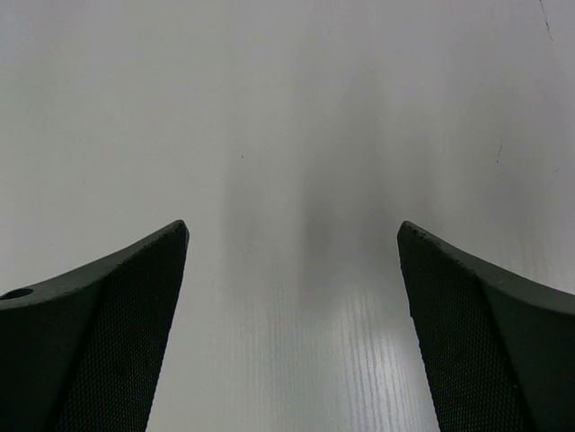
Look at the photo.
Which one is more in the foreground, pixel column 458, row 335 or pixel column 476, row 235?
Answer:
Pixel column 458, row 335.
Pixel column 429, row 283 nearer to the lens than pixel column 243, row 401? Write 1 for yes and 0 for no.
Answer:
1
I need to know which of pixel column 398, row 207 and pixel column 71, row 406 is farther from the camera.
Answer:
Pixel column 398, row 207.
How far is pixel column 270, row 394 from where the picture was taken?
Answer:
About 0.267 m.
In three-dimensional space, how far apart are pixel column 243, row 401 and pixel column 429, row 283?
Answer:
About 0.223 m.
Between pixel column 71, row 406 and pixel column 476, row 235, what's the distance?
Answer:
About 0.249 m.
